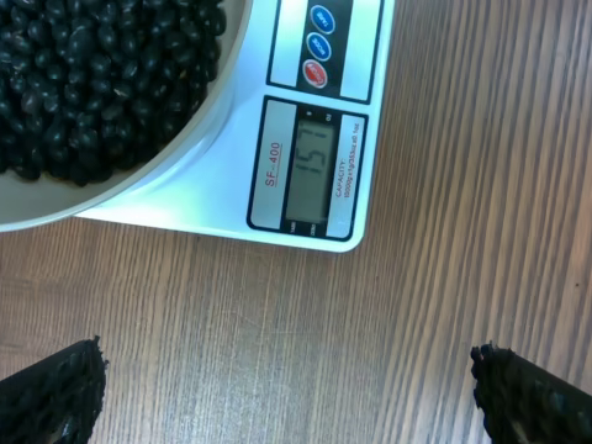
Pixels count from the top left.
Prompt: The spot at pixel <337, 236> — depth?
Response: 207 millimetres from the camera.

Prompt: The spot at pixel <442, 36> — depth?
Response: 223 millimetres from the camera.

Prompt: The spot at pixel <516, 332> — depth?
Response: 226 millimetres from the camera.

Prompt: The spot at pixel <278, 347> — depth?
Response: 220 millimetres from the camera.

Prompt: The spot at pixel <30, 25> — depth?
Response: 164 millimetres from the camera.

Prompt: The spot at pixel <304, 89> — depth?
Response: 203 millimetres from the camera.

